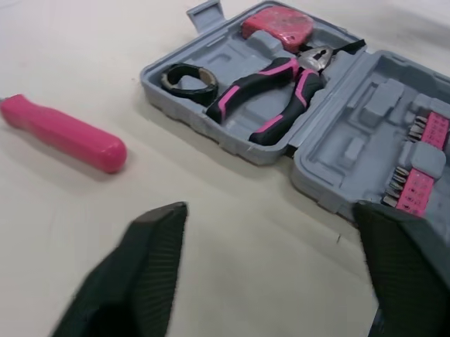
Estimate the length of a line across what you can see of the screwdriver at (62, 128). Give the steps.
Actual size ≈ 2.1 cm
Edge pixels: (54, 147), (69, 116)
Size in the image = √((69 - 54)² + (147 - 116)²) = 34 px
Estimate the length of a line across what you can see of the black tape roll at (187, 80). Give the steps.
Actual size ≈ 4.2 cm
Edge pixels: (162, 72), (217, 91)
Size in the image = √((217 - 162)² + (91 - 72)²) = 58 px
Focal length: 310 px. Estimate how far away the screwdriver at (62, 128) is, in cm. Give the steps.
Distance = focal length · actual size / size in the image = 310 · 2.1 / 34 = 19.1 cm
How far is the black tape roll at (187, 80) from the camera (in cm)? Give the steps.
Distance = focal length · actual size / size in the image = 310 · 4.2 / 58 = 22.4 cm
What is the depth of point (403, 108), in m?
0.268
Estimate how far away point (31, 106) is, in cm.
18.8
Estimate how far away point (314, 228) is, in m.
0.191
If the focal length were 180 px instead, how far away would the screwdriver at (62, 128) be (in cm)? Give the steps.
Distance = focal length · actual size / size in the image = 180 · 2.1 / 34 = 11.1 cm
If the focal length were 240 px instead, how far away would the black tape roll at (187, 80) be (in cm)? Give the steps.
Distance = focal length · actual size / size in the image = 240 · 4.2 / 58 = 17.4 cm
